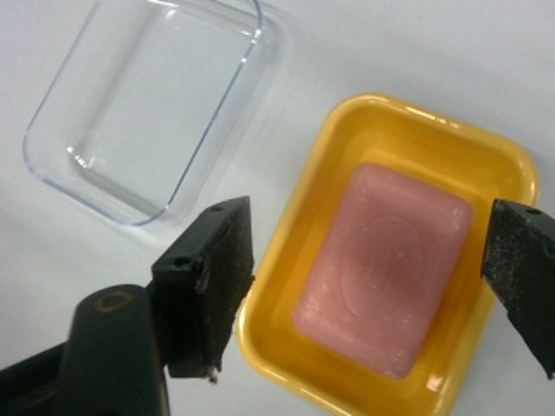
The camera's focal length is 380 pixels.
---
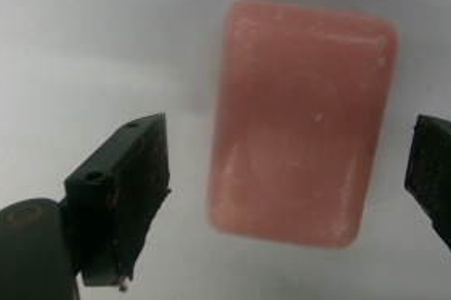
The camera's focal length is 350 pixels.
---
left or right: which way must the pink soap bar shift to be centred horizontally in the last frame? Left.
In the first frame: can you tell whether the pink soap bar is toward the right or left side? Right.
